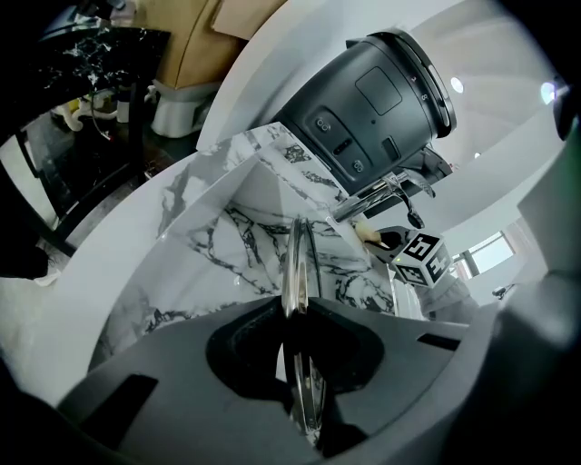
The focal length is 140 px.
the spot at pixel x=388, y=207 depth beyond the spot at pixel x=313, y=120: 151 mm
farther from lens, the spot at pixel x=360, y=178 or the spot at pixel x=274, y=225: the spot at pixel x=360, y=178
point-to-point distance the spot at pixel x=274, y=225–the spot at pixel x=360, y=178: 521 mm
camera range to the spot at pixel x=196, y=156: 82 mm
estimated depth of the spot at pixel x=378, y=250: 290 mm
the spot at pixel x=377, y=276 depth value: 330 mm
